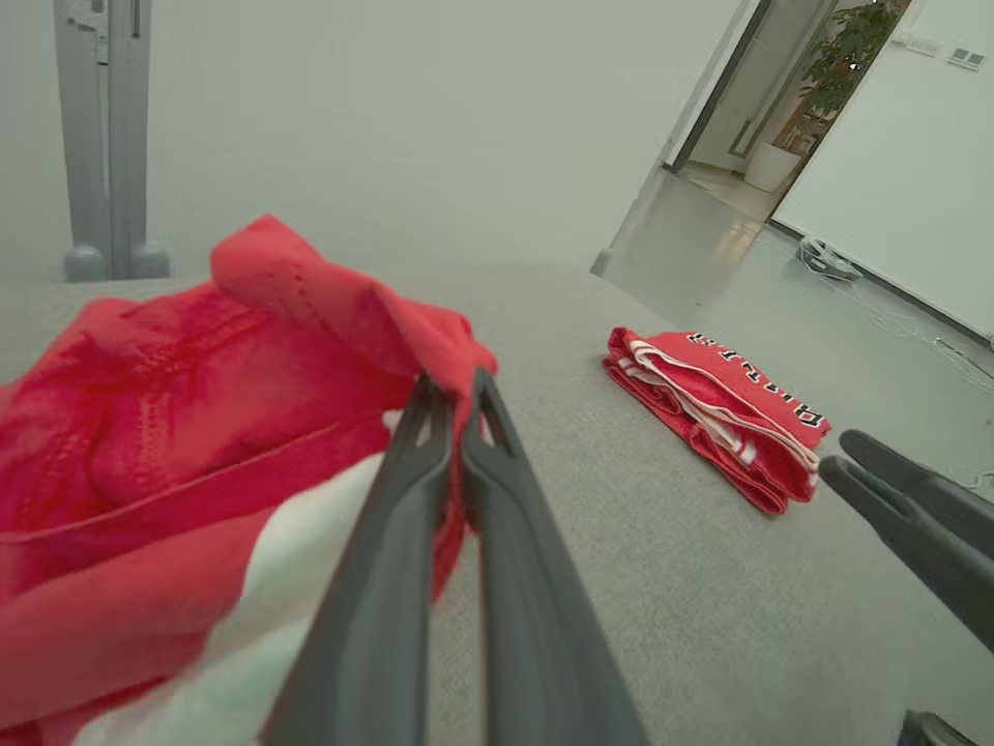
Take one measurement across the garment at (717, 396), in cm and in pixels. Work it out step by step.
Physical size ≈ 17.8 cm
Endpoints: (651, 337), (815, 484)
Size in the image = √((815 − 651)² + (484 − 337)²) = 220 px
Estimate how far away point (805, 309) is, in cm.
228.1
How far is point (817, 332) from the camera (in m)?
2.084
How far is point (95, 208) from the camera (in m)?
0.553
